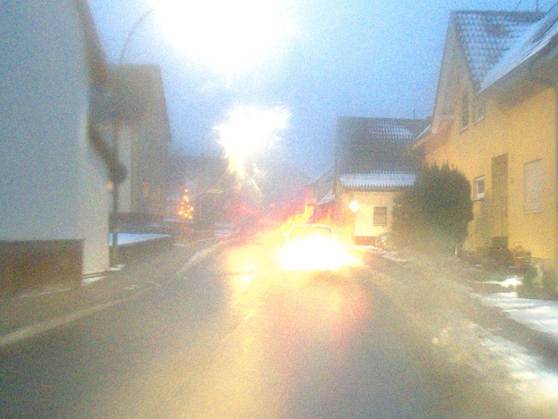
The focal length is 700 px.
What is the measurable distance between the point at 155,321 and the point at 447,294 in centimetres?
596

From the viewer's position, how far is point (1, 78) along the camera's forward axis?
11.9 metres

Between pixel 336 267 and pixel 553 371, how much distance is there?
1044 cm

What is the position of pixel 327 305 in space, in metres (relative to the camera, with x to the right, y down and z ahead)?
(1.18, 2.24, 16.97)

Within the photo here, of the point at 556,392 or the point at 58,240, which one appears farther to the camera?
the point at 58,240

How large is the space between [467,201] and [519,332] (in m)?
10.4

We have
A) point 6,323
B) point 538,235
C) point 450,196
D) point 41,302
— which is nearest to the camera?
point 6,323

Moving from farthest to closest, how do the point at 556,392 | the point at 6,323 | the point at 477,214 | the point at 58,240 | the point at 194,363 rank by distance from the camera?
the point at 477,214 > the point at 58,240 > the point at 6,323 > the point at 194,363 > the point at 556,392

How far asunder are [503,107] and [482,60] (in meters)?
1.78

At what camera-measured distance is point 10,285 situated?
12.3 metres

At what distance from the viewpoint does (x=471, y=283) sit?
14.9 meters

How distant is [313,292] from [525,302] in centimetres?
585

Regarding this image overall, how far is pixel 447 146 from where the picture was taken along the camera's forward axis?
25116mm

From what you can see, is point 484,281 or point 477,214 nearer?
point 484,281

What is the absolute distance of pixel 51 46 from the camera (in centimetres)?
1345

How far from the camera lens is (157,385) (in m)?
6.66

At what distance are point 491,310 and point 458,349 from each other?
383 centimetres

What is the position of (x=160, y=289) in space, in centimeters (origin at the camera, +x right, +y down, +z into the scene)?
(-274, 177, 1641)

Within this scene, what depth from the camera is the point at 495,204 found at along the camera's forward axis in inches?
757

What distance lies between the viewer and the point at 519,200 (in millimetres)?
17074

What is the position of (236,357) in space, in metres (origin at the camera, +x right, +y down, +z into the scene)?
(-0.48, 1.60, 7.93)

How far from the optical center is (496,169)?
1923 centimetres

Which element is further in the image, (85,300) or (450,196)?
(450,196)
